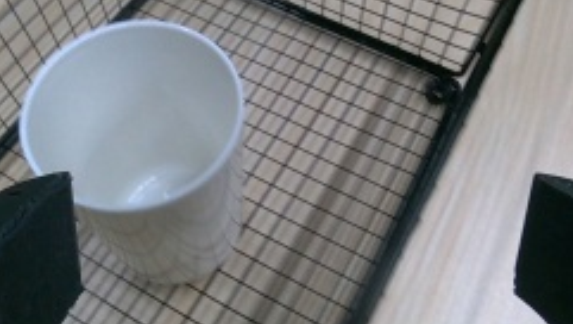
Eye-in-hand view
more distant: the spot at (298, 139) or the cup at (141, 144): the spot at (298, 139)
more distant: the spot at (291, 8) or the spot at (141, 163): the spot at (291, 8)
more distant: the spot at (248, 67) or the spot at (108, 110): the spot at (248, 67)
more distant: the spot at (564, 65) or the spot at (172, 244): the spot at (564, 65)
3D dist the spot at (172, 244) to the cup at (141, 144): 8.0cm
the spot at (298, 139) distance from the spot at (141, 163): 8.5cm
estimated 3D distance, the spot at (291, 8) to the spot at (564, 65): 17.0cm
